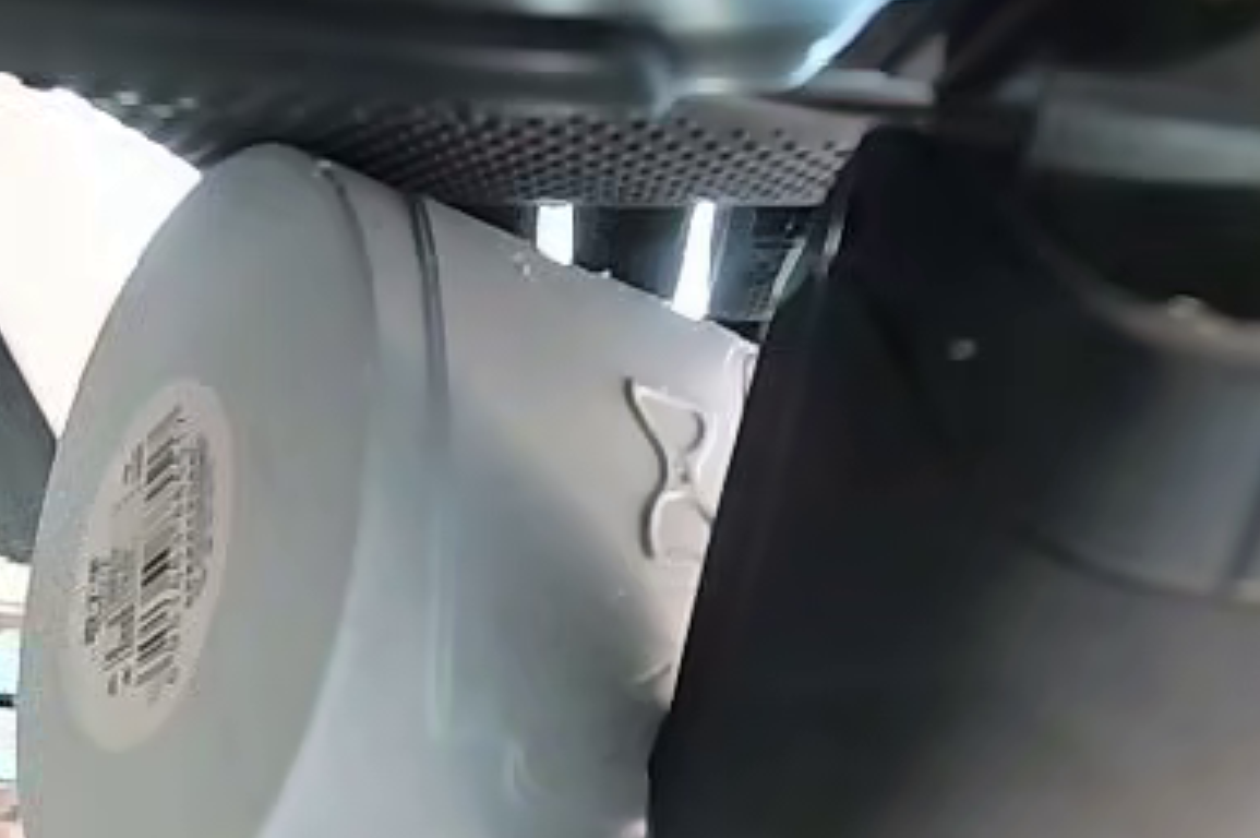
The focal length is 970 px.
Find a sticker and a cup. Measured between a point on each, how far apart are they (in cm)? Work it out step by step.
Sticker: pixel (162, 518), depth ≈ 8.0 cm
Cup: pixel (387, 479), depth ≈ 6.3 cm
Offset in the image plane ≈ 2.2 cm
Depth offset = 8.0 − 6.3 = 1.7 cm
Straight-line distance = √(offset in the image plane² + depth offset²) = √(2.2² + 1.7²) = 2.8 cm
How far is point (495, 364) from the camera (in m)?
0.07
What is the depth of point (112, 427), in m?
0.09
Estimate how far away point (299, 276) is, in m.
0.07
